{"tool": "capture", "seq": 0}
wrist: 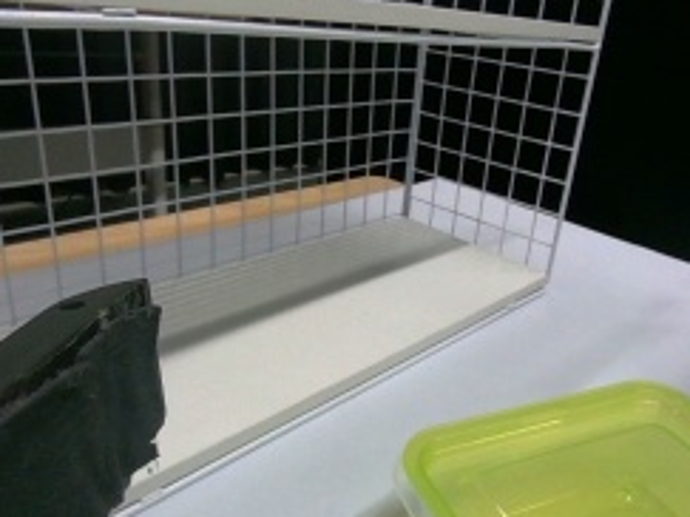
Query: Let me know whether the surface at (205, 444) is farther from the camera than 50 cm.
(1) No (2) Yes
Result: (1) No
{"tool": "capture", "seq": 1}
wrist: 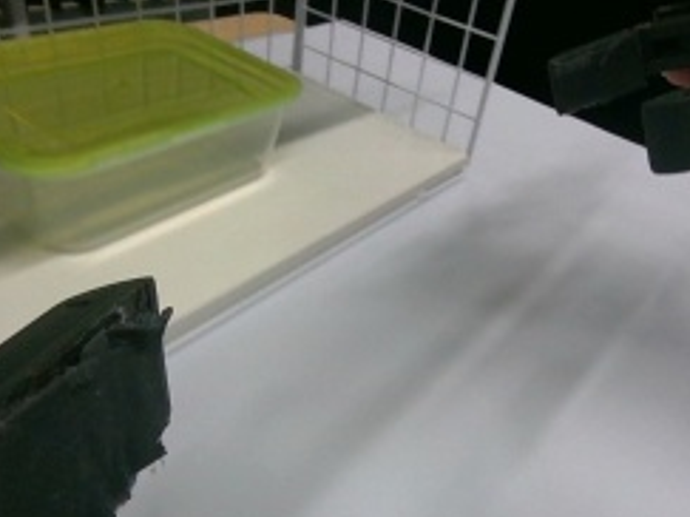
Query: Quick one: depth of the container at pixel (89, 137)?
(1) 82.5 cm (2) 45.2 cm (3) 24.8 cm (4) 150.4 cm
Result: (3) 24.8 cm
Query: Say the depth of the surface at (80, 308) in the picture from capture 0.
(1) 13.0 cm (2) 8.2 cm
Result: (2) 8.2 cm
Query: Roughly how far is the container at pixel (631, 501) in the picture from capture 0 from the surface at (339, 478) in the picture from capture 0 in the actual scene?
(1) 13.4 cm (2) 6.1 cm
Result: (1) 13.4 cm
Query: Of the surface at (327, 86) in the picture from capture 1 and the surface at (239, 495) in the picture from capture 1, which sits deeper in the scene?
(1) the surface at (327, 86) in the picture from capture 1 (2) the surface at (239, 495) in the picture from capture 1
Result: (1) the surface at (327, 86) in the picture from capture 1
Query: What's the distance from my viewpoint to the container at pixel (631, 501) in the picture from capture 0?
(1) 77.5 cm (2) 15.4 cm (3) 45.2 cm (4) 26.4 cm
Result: (4) 26.4 cm
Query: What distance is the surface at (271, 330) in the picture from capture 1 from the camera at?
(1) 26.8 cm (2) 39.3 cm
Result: (1) 26.8 cm
